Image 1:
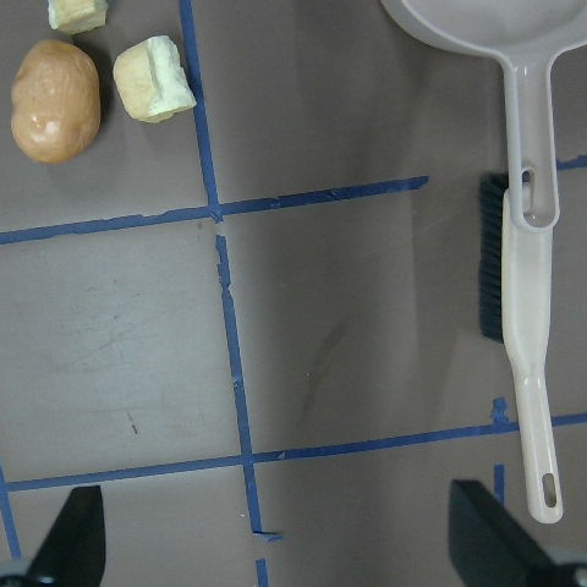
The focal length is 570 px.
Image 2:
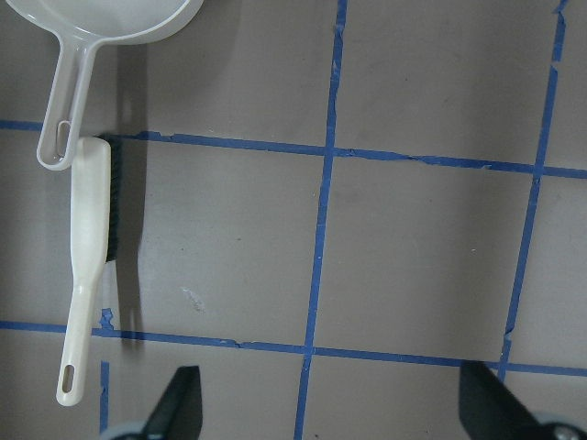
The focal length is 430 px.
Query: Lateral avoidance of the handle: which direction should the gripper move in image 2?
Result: right
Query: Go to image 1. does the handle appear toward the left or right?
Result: right
